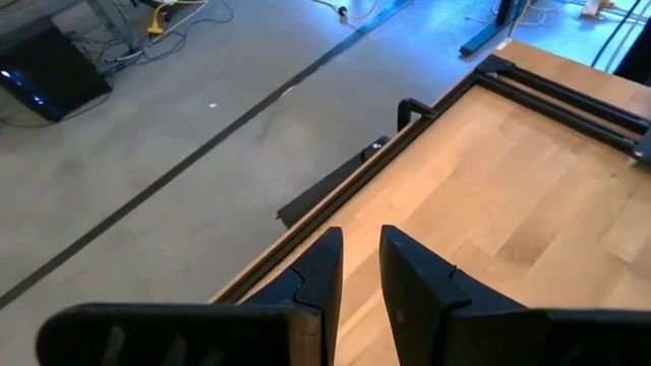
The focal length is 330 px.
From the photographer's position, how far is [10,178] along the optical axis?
202.5 centimetres

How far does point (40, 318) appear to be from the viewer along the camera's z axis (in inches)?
58.55

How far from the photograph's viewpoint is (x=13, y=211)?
73.65 inches

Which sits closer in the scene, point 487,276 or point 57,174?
point 487,276

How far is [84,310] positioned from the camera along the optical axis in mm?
38

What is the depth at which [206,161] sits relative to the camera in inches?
74.36

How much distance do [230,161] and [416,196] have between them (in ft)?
4.809

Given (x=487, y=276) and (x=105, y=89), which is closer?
(x=487, y=276)

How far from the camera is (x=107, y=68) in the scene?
99.93 inches

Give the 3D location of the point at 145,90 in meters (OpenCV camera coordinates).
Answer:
(-1.310, -0.685, 2.347)

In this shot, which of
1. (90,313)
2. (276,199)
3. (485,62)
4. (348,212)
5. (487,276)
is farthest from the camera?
(276,199)

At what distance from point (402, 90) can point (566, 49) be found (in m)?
1.145

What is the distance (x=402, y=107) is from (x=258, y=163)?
4.108ft

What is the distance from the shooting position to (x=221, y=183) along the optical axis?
178.3 cm

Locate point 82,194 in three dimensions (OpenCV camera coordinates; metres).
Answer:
(-1.408, 0.048, 1.870)

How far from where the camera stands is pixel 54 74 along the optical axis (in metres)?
2.158

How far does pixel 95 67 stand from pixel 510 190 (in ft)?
9.054

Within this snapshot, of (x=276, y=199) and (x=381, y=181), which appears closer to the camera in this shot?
(x=381, y=181)

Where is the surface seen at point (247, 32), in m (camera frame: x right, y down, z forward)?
(-0.644, -1.231, 2.613)

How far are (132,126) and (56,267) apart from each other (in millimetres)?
954

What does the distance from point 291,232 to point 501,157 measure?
0.416m

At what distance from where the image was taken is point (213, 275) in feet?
4.893

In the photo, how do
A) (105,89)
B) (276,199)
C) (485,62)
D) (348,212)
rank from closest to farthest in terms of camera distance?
(348,212) < (485,62) < (276,199) < (105,89)
